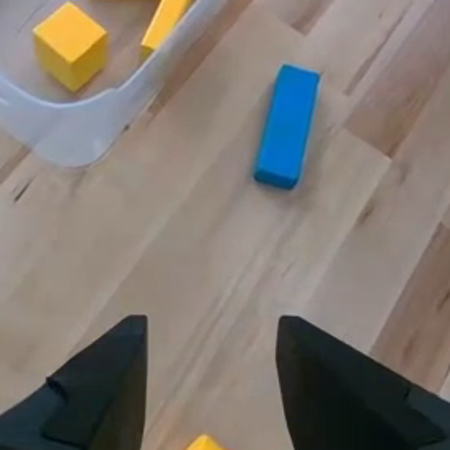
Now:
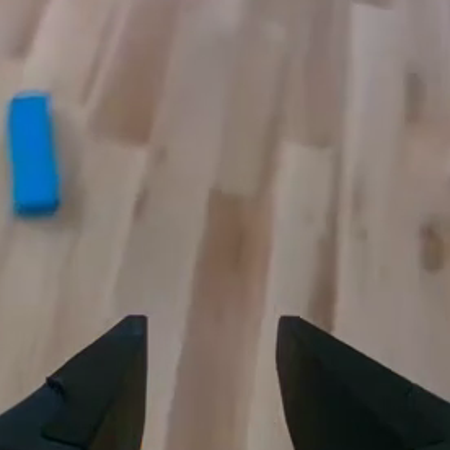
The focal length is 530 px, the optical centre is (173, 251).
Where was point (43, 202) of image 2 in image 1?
[282, 176]
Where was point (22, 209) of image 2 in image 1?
[258, 174]
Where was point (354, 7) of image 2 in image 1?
out of view
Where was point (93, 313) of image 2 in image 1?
[292, 298]
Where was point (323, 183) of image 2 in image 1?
out of view
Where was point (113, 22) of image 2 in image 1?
[399, 23]
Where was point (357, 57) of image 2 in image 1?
out of view
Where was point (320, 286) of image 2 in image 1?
out of view
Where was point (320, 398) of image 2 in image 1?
on the gripper
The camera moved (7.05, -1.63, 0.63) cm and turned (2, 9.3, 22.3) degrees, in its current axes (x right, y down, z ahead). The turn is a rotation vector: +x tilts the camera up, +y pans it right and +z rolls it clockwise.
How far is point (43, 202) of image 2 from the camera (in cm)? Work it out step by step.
Same point in image 1: (282, 176)
Lens distortion: small
With the camera's turn undone = (282, 176) rotated by (-2, -9.3, -22.3) degrees = (164, 177)
Shift in x = 164 - 43 = 121 px
Pixels from centre = 164 - 173 = -9 px
Depth = (focal length · move right - pixels from centre · move ahead) / shift = (530 · 7.05 - (-9) · 0.63) / 121 = (3736.5 - (-5.67)) / 121 = 3742.17 / 121 = 30.9 cm
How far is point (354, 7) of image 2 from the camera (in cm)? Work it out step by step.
Same point in image 1: out of view, so can't triangulate
Depth ≈ 41.1 cm
